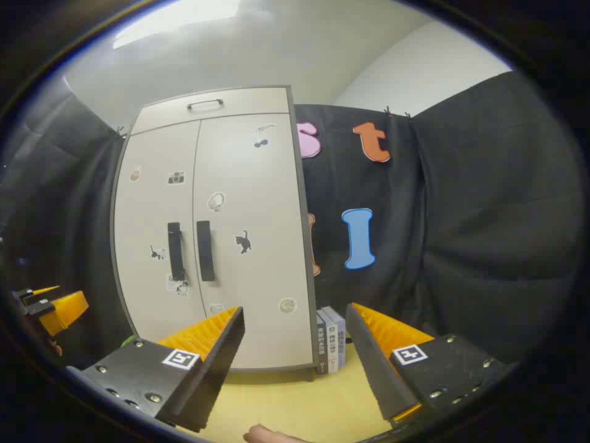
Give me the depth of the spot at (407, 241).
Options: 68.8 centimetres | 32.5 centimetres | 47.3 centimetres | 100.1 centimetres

100.1 centimetres

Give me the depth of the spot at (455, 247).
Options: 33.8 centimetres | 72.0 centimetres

72.0 centimetres

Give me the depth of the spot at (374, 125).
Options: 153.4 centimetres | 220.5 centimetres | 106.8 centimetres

106.8 centimetres

